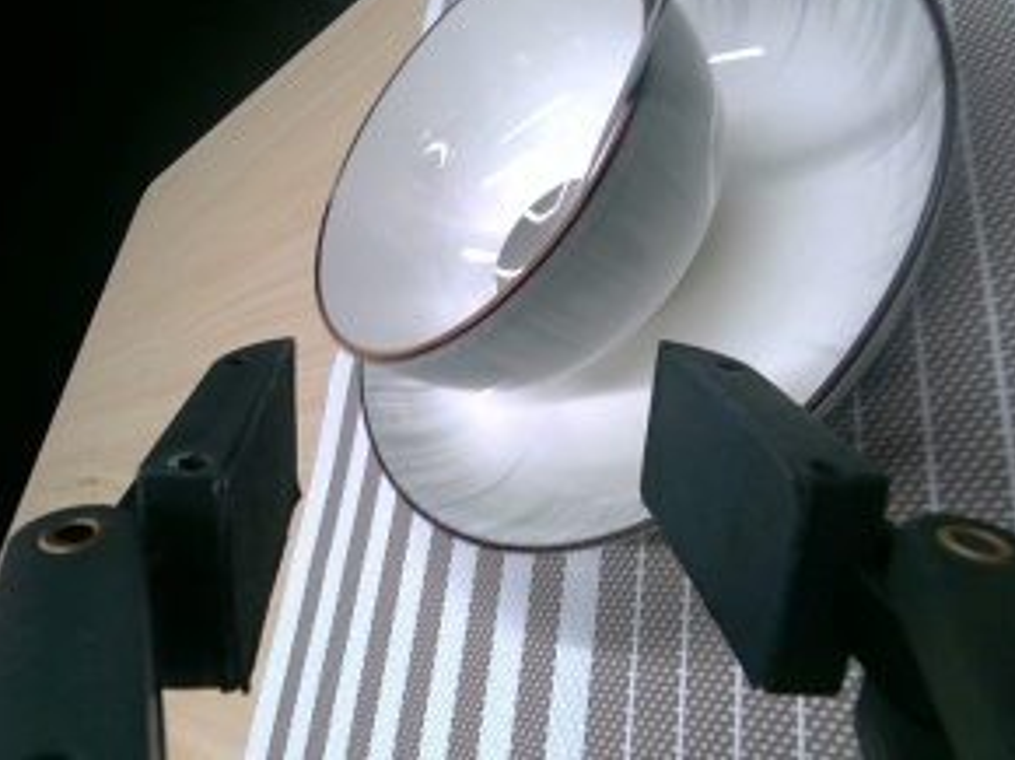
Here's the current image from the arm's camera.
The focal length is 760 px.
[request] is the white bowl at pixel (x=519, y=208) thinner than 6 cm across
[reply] no
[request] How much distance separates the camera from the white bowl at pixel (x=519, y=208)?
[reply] ~23.6 cm
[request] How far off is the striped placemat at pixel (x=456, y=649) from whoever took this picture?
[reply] ~22.2 cm
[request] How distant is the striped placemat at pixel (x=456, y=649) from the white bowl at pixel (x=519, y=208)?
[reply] ~13.4 cm
